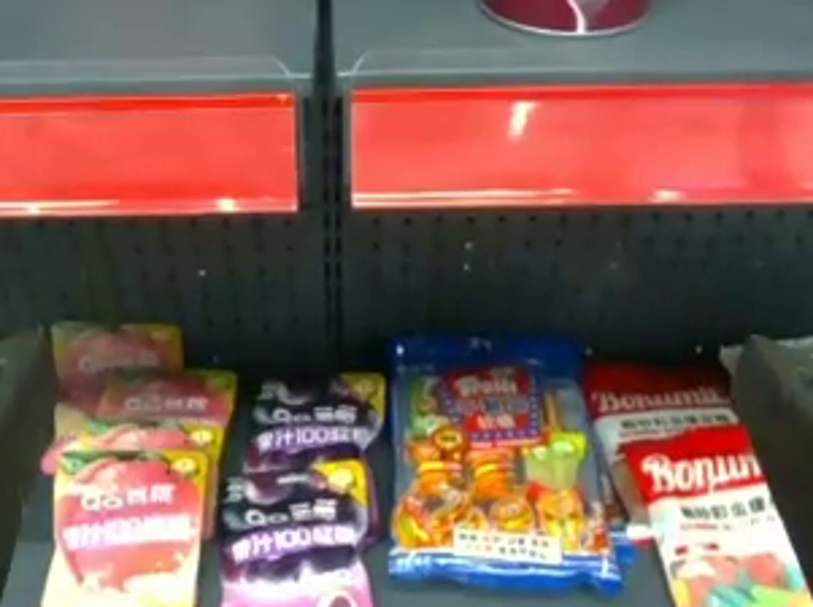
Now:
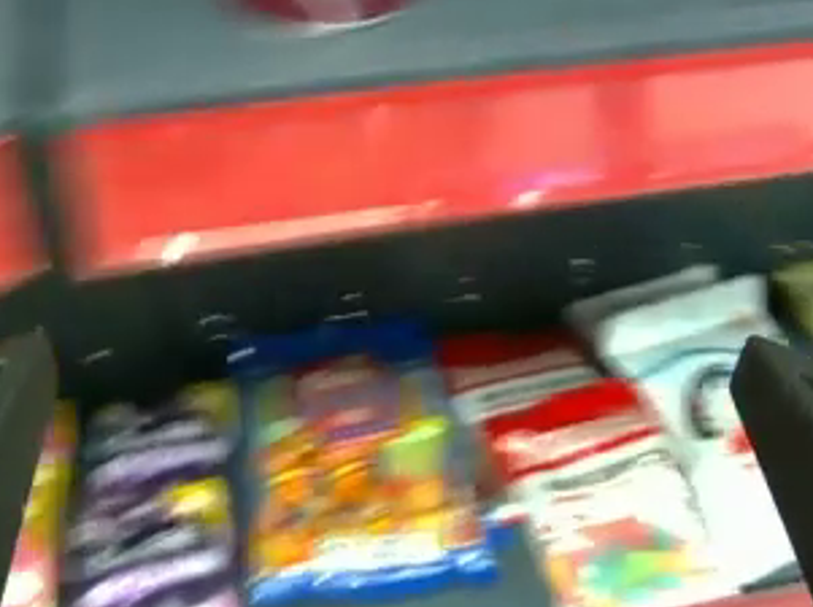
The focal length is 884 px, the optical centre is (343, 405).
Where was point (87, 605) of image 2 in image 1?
[228, 557]
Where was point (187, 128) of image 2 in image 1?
[443, 101]
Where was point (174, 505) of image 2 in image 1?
[319, 479]
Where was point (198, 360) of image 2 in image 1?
[354, 354]
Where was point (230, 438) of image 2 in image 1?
[377, 426]
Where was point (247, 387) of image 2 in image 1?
[396, 383]
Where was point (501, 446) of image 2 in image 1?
[637, 469]
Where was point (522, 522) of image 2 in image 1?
[653, 542]
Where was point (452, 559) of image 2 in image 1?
[578, 566]
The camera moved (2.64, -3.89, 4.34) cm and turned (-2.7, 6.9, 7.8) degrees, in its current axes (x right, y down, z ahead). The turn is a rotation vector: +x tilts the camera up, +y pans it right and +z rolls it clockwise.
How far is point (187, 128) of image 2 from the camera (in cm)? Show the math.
In image 1: (443, 101)
Lens distortion: small
With the camera's turn undone = (443, 101) rotated by (2.7, -6.9, -7.8) degrees = (292, 51)
Disparity in x = 292 - 187 = 105 px
Pixels from centre = 292 - 343 = -51 px
Depth = (focal length * move right - pixels from centre * move ahead) / disparity = (884 * 2.64 - (-51) * 4.34) / 105 = (2333.76 - (-221.34)) / 105 = 2555.1 / 105 = 24.3 cm
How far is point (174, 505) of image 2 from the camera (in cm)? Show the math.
In image 1: (319, 479)
Lens distortion: small
With the camera's turn undone = (319, 479) rotated by (2.7, -6.9, -7.8) degrees = (220, 448)
Disparity in y = 448 - 505 = -57 px
Pixels from centre = 448 - 405 = 43 px
Depth = (focal length * move down - pixels from centre * move ahead) / disparity = (884 * (-3.89) - 43 * 4.34) / (-57) = (-3438.76 - 186.62) / (-57) = -3625.38 / (-57) = 63.6 cm
